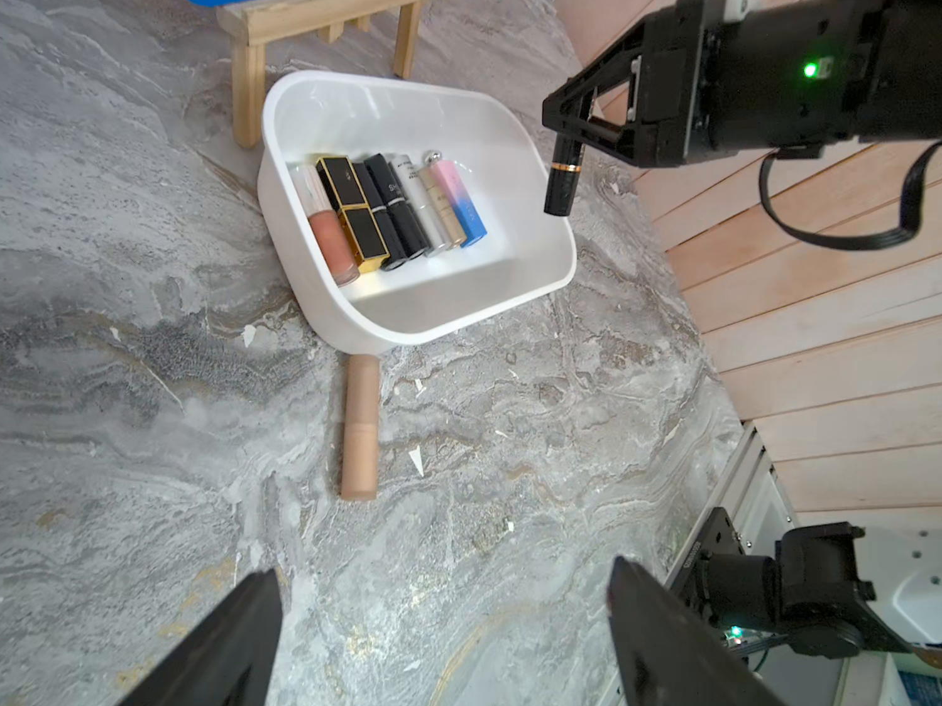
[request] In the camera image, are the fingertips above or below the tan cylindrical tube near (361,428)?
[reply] Below
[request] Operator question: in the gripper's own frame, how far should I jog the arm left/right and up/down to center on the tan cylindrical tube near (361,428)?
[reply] Left: 1.9 inches, then down: 2.6 inches
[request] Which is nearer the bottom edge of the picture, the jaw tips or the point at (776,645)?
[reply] The point at (776,645)
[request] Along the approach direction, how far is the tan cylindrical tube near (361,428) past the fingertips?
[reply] Approximately 5.4 inches
